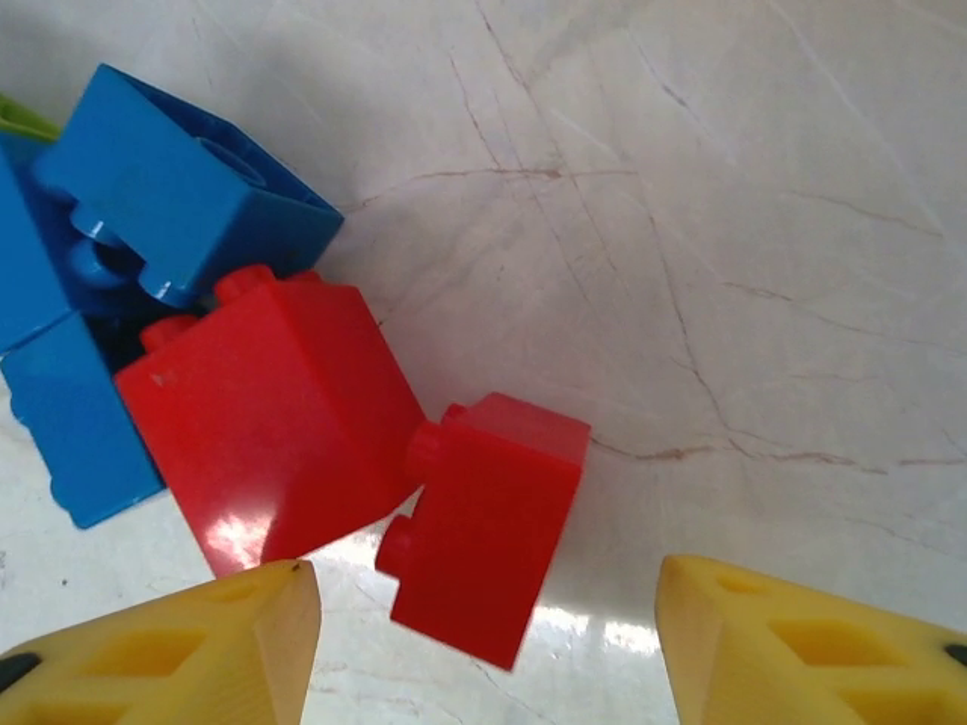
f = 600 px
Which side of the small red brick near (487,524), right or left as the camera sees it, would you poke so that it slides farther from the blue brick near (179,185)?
left
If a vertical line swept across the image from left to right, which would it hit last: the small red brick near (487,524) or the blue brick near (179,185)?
the small red brick
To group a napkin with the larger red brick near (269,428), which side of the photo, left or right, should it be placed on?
left
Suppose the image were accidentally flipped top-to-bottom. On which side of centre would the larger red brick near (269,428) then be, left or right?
left
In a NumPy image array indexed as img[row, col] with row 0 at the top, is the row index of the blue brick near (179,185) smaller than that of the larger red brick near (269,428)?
yes
